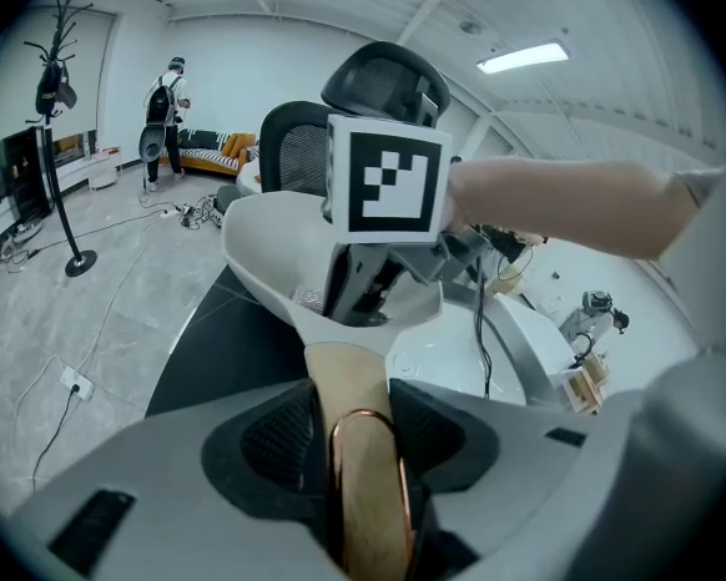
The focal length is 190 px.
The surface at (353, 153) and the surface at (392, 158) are 20 mm apart.
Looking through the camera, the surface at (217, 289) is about 211 mm away.
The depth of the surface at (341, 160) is 84 mm.
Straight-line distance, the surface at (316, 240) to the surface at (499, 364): 499 mm.
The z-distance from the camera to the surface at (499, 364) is 383 mm.
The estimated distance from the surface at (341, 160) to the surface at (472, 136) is 4235 mm.
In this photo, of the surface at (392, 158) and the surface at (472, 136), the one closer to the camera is the surface at (392, 158).
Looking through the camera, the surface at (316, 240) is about 340 mm away.
